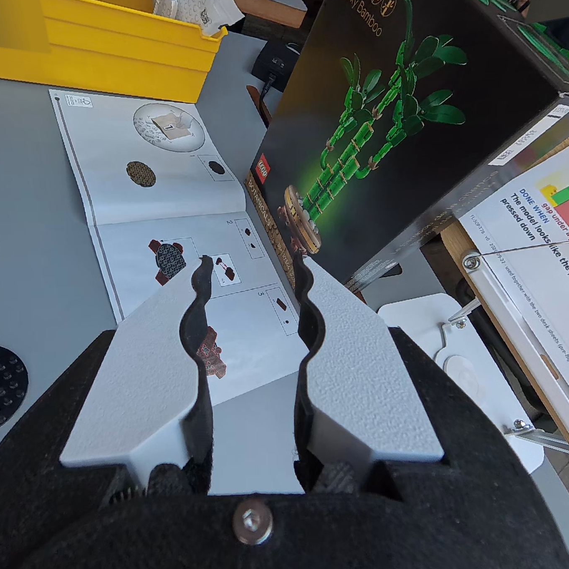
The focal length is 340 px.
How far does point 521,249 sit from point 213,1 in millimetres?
374

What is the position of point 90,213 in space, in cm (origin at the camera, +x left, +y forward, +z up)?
(18.6, 30.4, 6.6)

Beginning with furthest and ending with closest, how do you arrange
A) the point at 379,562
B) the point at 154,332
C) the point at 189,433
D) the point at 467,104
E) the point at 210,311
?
the point at 210,311, the point at 467,104, the point at 154,332, the point at 189,433, the point at 379,562

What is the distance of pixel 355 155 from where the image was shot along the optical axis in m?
0.27

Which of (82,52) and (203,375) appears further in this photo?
(82,52)

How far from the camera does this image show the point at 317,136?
304mm

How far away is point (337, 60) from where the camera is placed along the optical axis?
0.889ft

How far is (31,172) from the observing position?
0.30 meters

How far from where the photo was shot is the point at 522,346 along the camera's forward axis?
0.899ft

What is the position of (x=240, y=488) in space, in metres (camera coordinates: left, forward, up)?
(0.037, 0.259, -0.160)

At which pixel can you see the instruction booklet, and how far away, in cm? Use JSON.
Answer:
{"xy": [160, 199], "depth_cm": 34.5}

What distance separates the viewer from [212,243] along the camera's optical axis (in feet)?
1.19

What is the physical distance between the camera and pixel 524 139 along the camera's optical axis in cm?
19.4

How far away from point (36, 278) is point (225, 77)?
17.13 inches

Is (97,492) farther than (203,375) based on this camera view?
No

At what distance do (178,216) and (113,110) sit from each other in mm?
166

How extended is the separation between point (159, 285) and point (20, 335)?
11.4cm

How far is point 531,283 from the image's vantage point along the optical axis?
0.28m
